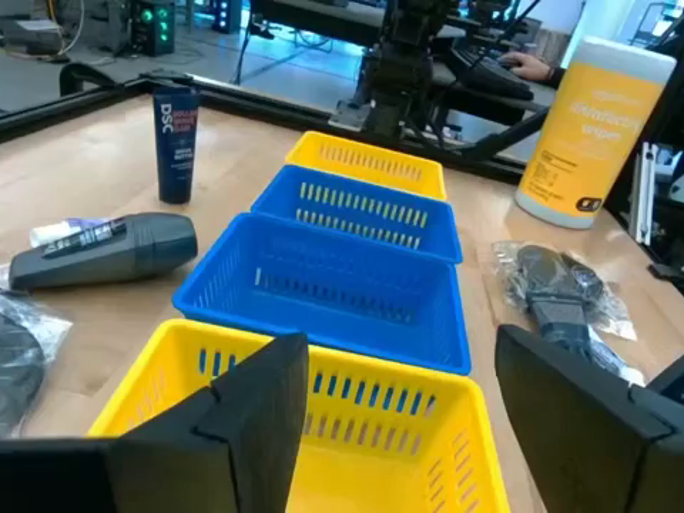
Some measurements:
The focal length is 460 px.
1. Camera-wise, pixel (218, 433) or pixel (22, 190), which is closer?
Pixel (218, 433).
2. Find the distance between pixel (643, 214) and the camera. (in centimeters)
Roughly 60.1 cm.
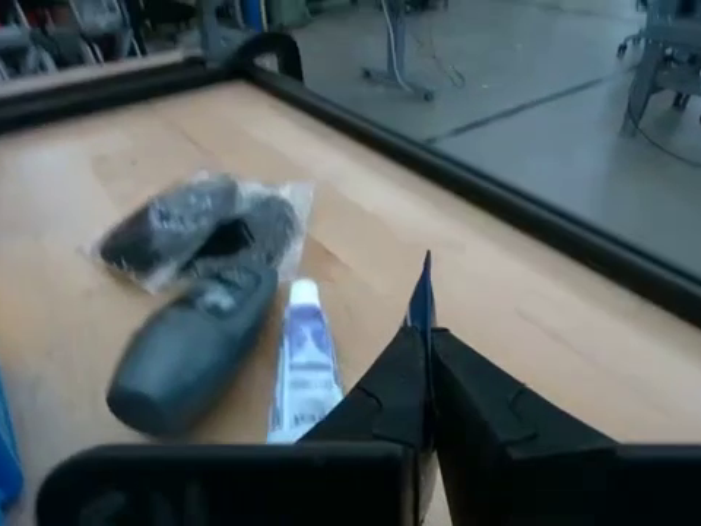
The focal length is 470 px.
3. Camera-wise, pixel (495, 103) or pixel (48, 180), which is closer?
Pixel (48, 180).
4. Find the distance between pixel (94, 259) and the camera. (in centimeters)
Roughly 31.8 cm.
